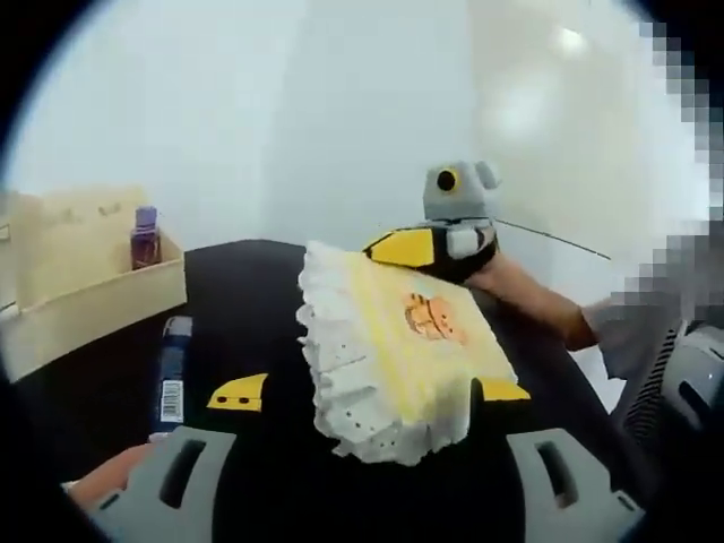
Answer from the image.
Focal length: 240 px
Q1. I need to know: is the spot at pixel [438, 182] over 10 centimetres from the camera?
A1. yep

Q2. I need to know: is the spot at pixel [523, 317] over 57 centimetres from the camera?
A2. nope

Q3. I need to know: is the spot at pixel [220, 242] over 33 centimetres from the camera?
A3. yep

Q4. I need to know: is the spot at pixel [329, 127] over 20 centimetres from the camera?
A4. yep

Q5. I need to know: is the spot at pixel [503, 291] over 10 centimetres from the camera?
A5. yep

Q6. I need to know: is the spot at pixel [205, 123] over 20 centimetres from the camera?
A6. yep

